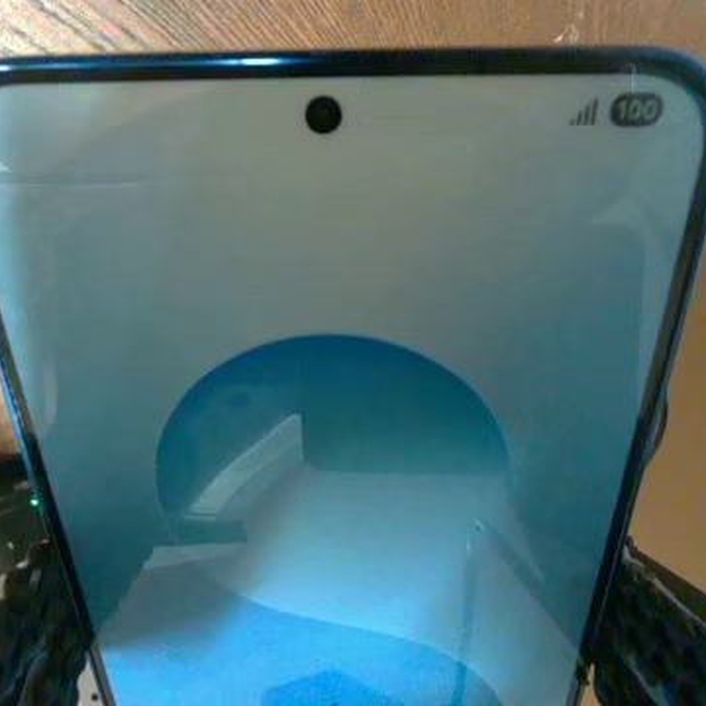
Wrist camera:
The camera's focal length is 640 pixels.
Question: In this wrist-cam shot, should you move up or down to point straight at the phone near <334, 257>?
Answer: Up.

